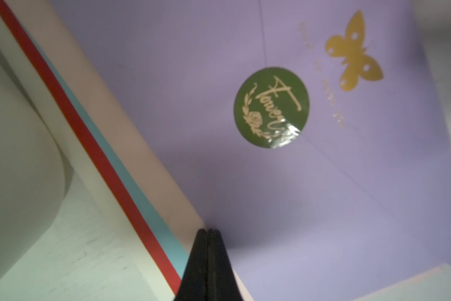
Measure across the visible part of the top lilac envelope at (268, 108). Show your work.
True size ≈ 11.8 cm
Endpoints: (148, 144), (426, 61)
Size in pixels = √((426 - 148)² + (144 - 61)²) = 290 px
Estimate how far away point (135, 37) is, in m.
0.079
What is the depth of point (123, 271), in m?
0.111
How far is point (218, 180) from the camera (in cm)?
9.4
